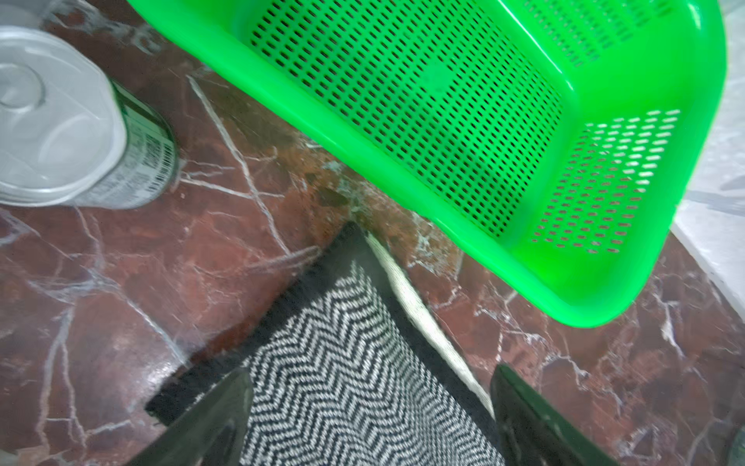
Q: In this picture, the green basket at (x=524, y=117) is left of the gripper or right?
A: right
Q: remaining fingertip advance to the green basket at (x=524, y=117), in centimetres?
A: 22.2
